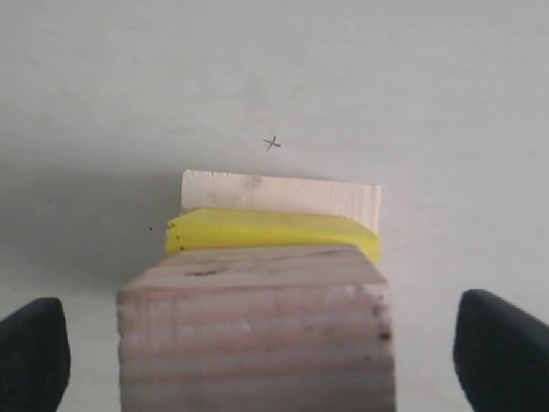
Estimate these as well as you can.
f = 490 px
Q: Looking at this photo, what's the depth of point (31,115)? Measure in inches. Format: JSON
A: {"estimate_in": 11.1}
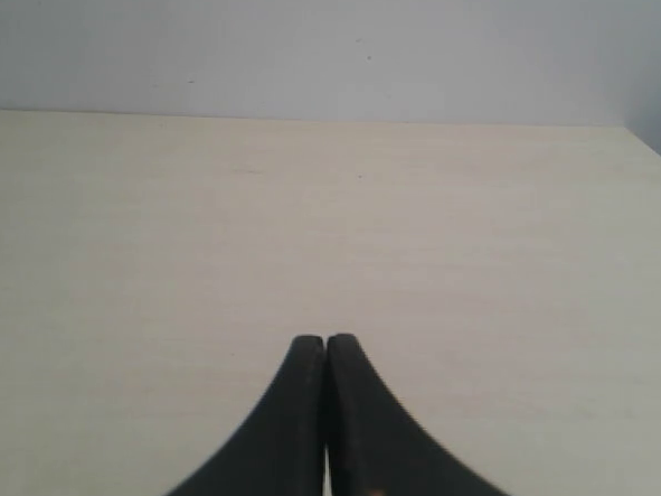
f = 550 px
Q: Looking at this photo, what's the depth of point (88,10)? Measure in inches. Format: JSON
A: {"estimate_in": 23.5}
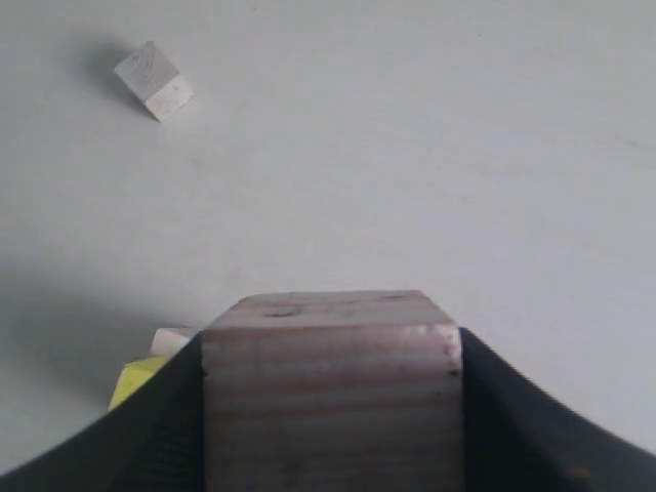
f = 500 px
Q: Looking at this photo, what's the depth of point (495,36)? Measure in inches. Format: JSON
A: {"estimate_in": 17.5}
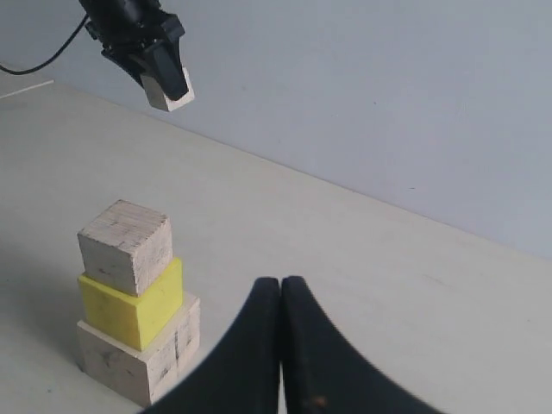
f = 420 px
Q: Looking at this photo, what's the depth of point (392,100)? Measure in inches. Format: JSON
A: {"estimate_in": 25.6}
